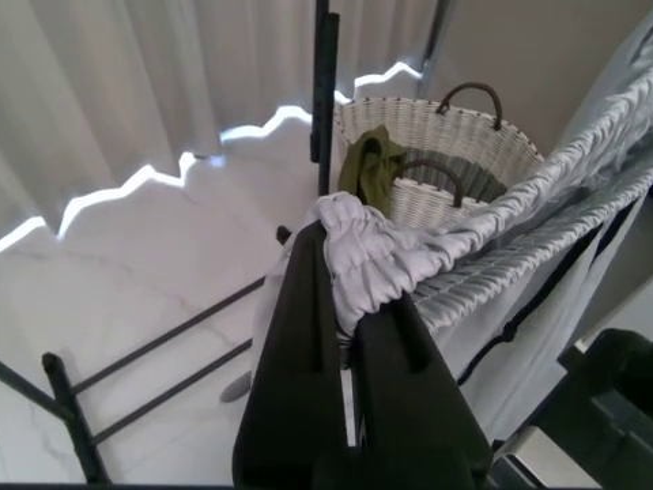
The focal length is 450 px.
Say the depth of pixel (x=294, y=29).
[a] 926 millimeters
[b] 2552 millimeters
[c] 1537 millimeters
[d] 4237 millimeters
c
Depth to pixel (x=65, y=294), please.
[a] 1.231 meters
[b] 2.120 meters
a
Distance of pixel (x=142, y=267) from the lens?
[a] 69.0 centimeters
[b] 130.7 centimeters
b
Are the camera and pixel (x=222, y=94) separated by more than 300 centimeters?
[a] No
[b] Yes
a
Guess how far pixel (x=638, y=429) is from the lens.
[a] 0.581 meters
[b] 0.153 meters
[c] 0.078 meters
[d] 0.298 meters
a
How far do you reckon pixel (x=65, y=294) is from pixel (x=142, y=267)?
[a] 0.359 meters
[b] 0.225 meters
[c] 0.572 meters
b
